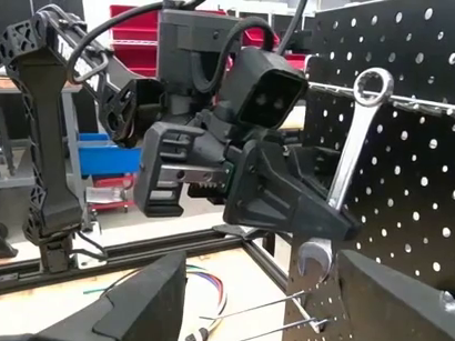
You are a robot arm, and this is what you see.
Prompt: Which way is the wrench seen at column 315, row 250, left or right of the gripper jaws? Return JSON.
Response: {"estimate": "right"}

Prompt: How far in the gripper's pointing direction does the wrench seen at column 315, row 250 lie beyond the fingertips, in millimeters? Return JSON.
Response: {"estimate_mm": 102}

